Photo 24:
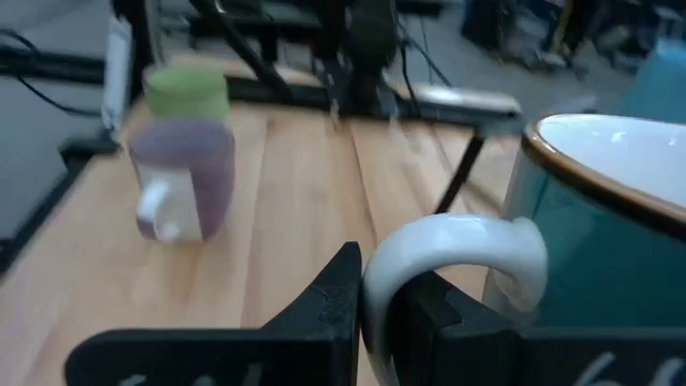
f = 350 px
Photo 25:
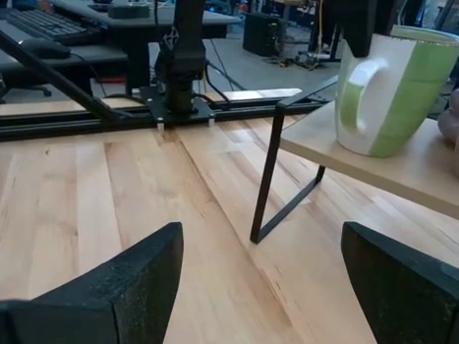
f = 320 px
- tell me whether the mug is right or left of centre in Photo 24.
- Left.
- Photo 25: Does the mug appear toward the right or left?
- Right.
